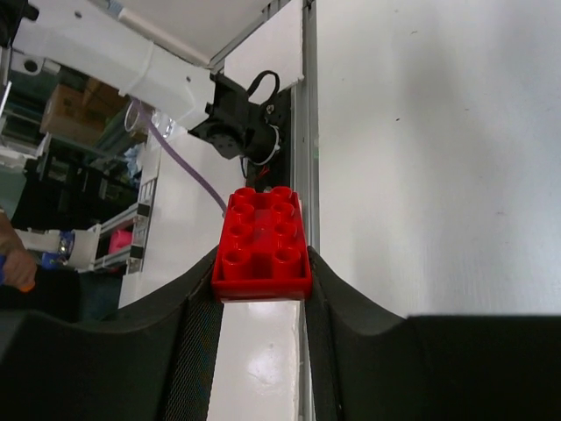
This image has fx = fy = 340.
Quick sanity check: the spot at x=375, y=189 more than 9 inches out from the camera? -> Yes.
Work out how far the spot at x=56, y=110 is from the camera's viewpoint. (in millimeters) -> 3918 millimeters.
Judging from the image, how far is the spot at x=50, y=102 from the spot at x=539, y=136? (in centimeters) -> 478.4 centimeters.
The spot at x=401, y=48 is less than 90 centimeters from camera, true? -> Yes.
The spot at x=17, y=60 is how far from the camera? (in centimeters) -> 67.0 centimeters.
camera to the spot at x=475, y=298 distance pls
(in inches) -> 11.6 inches.
